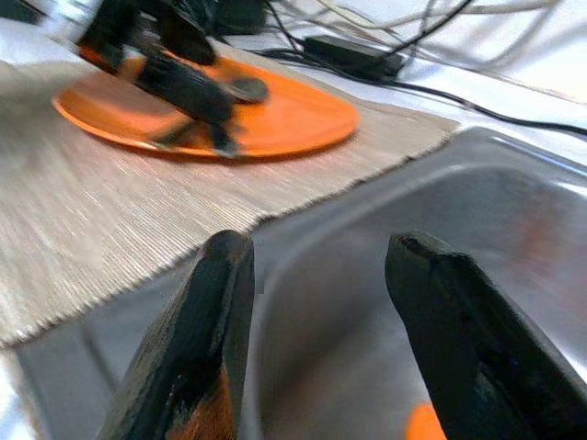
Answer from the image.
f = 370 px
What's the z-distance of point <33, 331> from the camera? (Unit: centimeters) 12.4
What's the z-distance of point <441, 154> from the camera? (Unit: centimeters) 30.8
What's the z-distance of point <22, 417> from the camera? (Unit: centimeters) 10.6
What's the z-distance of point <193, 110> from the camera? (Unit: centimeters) 23.7
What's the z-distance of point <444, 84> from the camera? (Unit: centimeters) 45.0
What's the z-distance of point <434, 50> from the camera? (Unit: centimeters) 45.5
